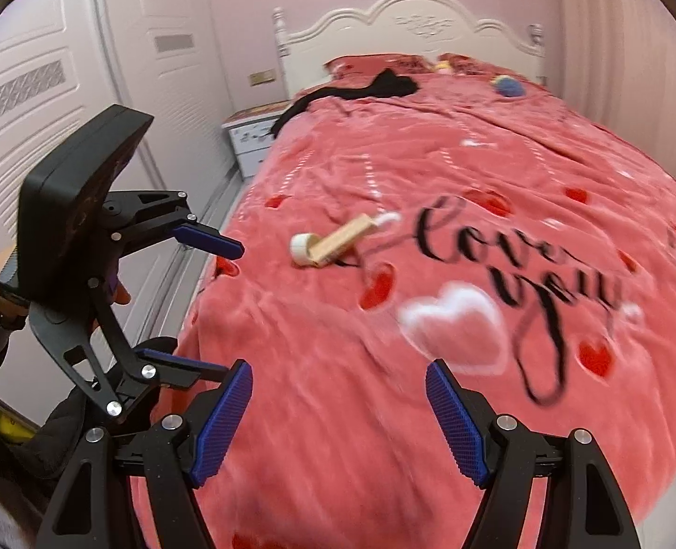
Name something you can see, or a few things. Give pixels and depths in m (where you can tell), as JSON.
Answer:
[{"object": "white tape roll", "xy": [303, 249], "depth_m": 0.358}, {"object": "tan wooden block", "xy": [344, 240], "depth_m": 0.356}, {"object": "headboard", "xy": [407, 23]}]

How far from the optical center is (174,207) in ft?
0.603

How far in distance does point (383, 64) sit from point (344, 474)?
6.338 feet

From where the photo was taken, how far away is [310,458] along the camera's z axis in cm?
20.3

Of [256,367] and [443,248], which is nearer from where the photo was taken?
[256,367]

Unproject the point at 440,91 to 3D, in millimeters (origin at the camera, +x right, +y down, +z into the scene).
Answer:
(479, -869, 1110)

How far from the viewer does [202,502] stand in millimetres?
173

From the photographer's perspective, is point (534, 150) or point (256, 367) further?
point (534, 150)

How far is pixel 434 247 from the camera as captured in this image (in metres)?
0.306

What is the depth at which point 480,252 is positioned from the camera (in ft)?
0.966

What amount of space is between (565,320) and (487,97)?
4.216 ft

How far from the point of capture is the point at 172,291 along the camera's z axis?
1036 mm

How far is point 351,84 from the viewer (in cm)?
123.5

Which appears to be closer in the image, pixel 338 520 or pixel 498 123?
pixel 338 520

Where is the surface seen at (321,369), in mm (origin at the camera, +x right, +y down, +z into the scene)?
(-15, 89, 262)

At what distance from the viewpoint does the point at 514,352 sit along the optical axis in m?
0.212

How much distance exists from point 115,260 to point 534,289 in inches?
13.75

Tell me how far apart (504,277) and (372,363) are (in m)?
0.165
